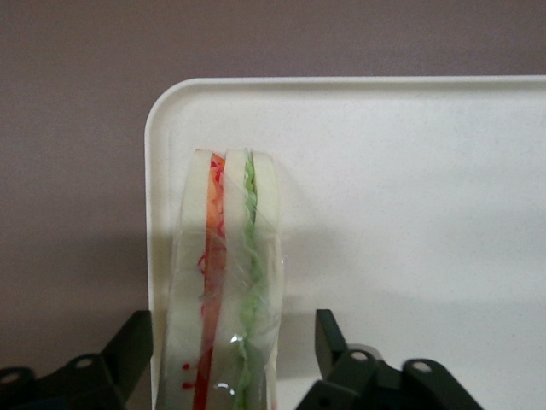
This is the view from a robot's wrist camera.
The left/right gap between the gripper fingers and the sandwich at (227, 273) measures 0.011 m left.
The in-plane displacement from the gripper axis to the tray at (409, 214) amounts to 0.094 m right and 0.042 m up.
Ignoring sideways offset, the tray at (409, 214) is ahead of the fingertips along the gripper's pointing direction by 0.044 m.
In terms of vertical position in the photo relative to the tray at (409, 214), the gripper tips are further down.
